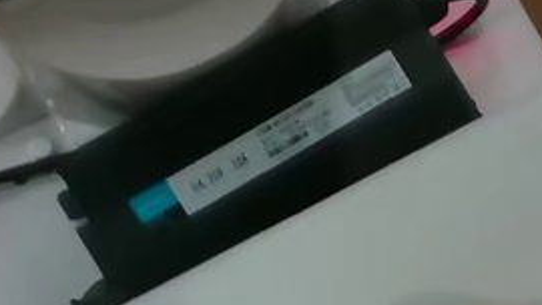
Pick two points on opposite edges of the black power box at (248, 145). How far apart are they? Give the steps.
True size ≈ 22.7 cm
Endpoints: (80, 236), (437, 43)
Size in pixels = √((437 - 80)² + (236 - 43)²) = 406 px
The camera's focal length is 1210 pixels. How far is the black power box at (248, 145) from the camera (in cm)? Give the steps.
Depth = focal length · true size / size in pixels = 1210 · 22.7 / 406 = 67.7 cm
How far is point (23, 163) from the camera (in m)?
0.729
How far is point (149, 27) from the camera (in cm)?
64.4
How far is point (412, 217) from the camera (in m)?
0.238
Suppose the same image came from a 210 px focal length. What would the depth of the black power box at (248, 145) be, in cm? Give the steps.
Depth = focal length · true size / size in pixels = 210 · 22.7 / 406 = 11.7 cm
